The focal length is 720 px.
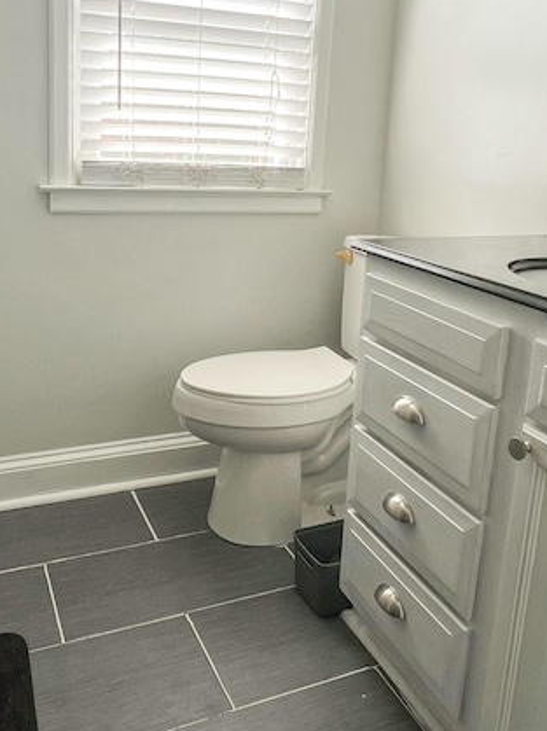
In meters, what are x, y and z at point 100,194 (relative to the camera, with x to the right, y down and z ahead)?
(-0.51, -0.50, 2.06)

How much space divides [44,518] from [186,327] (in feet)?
2.33

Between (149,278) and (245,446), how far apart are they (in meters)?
0.63

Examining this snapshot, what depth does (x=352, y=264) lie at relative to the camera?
7.41 ft

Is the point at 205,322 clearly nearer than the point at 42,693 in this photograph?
No

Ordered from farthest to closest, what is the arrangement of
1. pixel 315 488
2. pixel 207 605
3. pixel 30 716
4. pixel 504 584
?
pixel 315 488, pixel 207 605, pixel 30 716, pixel 504 584

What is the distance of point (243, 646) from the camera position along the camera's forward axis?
5.67 ft

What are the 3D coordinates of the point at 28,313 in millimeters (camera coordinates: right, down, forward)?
(-723, -160, 2110)

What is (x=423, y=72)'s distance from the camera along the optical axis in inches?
86.2

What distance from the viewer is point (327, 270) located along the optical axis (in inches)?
97.5

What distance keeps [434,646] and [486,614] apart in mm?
174

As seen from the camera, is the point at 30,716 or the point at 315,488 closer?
the point at 30,716

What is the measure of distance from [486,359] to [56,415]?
148 centimetres

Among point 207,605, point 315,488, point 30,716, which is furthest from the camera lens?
point 315,488

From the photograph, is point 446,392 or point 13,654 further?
point 13,654

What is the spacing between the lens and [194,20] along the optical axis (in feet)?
6.63

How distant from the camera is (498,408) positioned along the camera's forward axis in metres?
1.19

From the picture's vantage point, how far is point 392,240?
1.52 meters

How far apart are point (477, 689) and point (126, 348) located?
4.57 feet

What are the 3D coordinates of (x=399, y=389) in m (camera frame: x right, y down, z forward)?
(0.25, 0.04, 1.44)

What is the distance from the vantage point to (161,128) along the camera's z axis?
6.84ft

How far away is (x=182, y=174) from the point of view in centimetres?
216

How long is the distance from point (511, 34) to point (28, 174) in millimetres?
1372
